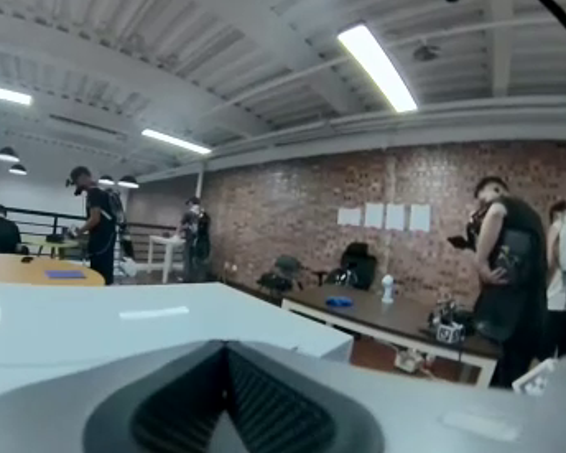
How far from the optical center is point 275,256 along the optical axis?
3.887 meters

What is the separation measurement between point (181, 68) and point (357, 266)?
10.078 ft

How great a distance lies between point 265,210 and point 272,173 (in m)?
0.618

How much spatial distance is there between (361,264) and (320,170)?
4.879 feet

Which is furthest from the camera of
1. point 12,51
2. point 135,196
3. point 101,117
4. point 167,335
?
point 135,196

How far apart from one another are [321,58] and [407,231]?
2085 millimetres

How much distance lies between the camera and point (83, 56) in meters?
1.682

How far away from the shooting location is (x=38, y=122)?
2.867 metres

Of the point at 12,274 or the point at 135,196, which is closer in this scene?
the point at 12,274

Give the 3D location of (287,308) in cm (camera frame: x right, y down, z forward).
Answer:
(3.7, 50.1, 149.6)

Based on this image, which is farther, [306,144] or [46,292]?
[306,144]

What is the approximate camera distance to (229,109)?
129.51 inches

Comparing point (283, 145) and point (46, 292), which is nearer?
point (46, 292)

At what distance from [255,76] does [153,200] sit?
337.4 centimetres

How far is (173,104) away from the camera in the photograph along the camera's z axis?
2.644 meters

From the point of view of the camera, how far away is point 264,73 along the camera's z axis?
2.633 metres

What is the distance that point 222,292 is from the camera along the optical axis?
1.440 ft

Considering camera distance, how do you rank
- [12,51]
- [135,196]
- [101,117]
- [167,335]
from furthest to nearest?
[135,196]
[101,117]
[12,51]
[167,335]

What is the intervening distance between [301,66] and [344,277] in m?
2.168

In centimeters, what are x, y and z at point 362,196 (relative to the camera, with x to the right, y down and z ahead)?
(102.7, -37.1, 322.1)

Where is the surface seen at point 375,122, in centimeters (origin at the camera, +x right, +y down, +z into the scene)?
(113.0, -119.1, 283.1)

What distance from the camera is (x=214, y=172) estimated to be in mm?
4973

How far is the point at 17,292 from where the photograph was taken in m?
0.197
